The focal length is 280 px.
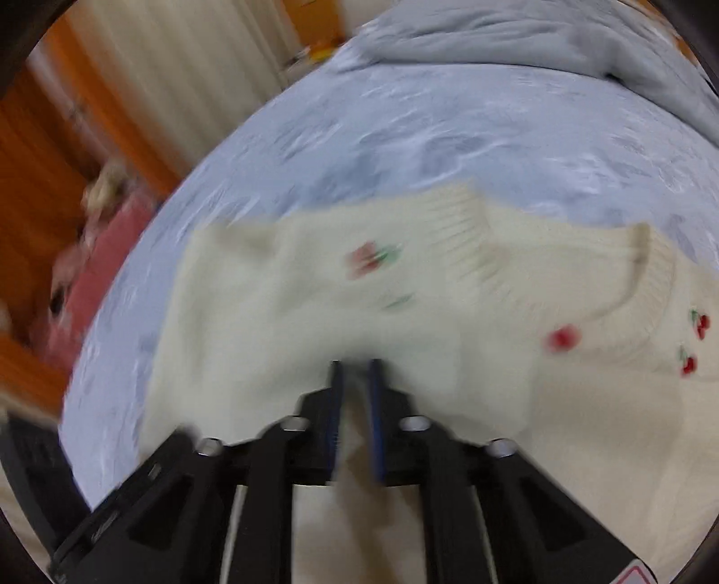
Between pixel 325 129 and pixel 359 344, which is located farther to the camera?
pixel 325 129

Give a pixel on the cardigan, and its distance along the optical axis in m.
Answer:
(315, 315), 0.158 m

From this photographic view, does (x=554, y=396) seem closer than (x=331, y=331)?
Yes

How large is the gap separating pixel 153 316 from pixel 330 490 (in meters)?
0.245

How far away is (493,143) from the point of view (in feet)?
0.703

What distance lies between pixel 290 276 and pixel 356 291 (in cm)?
4.8

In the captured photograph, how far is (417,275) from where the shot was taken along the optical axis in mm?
154

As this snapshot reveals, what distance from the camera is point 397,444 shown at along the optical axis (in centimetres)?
7.3

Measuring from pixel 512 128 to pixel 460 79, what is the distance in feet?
0.710

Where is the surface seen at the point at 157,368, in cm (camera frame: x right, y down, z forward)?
(-16.1, 5.2, 17.3)

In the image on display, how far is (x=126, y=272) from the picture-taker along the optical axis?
319 millimetres

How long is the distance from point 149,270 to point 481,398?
382 millimetres

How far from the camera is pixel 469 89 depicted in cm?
29.9

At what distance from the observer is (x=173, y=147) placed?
0.855m

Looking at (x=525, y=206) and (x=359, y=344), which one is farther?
(x=525, y=206)

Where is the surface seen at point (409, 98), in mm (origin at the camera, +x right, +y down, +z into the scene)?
(69, -292, 317)

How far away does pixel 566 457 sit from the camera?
86 millimetres

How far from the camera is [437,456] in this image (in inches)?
2.45
